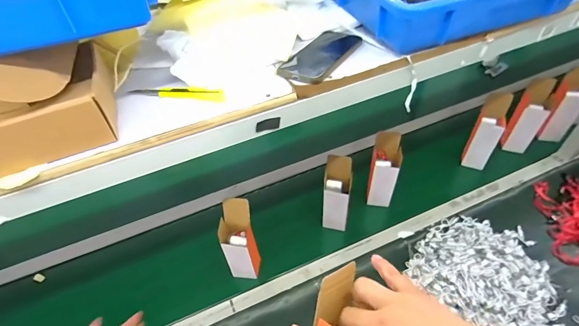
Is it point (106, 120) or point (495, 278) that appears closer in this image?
point (106, 120)

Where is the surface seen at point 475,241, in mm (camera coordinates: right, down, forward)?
(476, 200, 844)

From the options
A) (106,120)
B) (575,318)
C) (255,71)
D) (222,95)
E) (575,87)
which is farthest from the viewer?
(575,87)

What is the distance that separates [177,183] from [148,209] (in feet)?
0.45

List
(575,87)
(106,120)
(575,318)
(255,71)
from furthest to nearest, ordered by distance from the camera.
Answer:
(575,87) > (575,318) > (255,71) > (106,120)

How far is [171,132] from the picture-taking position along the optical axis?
1.433 feet

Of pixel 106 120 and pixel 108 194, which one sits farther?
pixel 108 194

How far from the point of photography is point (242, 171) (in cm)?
134.4

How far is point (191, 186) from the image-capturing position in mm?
1259

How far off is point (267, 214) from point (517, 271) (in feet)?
2.37

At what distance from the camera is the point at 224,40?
1.790 ft

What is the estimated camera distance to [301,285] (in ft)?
2.71

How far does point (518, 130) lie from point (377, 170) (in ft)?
1.77

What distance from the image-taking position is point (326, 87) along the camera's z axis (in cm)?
48.2

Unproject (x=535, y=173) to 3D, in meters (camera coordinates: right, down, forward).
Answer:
(0.747, 0.031, 1.003)

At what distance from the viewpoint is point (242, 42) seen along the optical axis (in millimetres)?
548

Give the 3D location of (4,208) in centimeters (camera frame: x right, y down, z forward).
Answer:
(-36.1, 5.8, 41.2)

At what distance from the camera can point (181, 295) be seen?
3.721ft

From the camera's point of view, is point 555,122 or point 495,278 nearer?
point 495,278

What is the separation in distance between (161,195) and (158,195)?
1.1 centimetres

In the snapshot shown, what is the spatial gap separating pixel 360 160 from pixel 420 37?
1.803 feet

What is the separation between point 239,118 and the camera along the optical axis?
1.523ft

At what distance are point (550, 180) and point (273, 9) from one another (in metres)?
0.96
